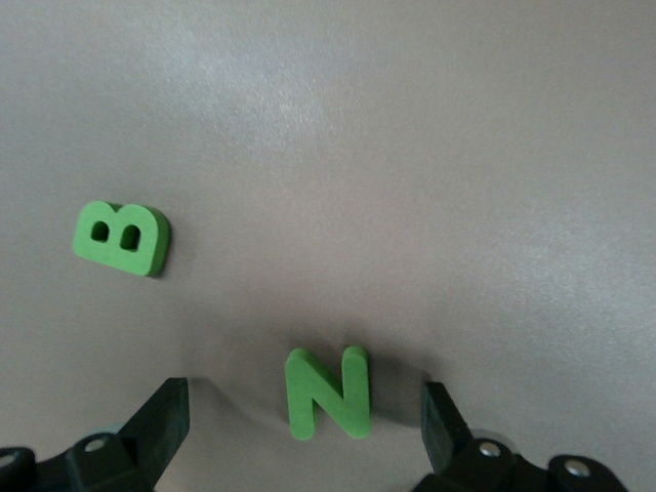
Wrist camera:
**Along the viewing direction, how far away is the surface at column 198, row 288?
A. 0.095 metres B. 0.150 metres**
B

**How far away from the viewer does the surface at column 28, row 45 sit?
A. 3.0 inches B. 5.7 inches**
B

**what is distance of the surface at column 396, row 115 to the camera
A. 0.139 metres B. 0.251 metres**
A

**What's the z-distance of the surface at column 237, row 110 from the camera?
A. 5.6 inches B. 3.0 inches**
A

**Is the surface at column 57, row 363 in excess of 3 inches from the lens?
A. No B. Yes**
B

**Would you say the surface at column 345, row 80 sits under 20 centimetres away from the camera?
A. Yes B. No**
A

